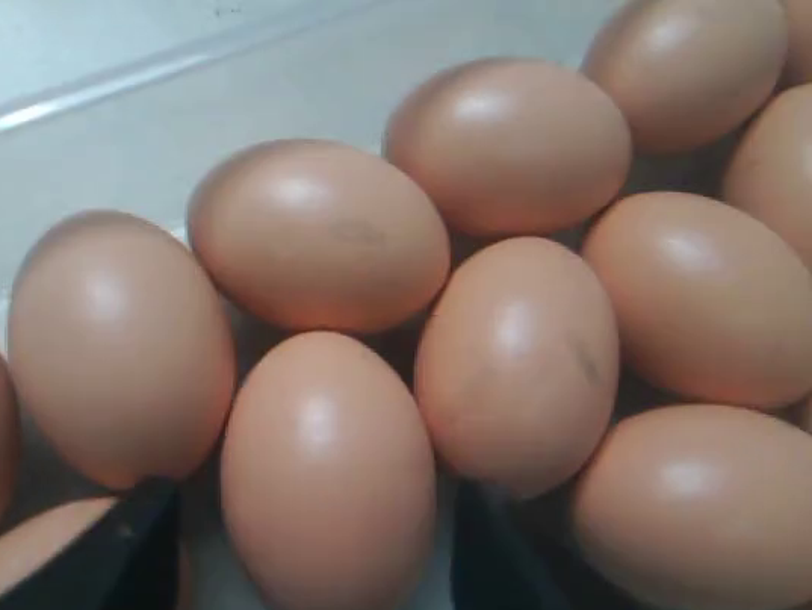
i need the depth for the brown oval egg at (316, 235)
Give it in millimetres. about 151 millimetres
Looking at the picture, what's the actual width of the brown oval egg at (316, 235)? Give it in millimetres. about 40 millimetres
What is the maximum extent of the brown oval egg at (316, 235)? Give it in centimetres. about 5.7 centimetres
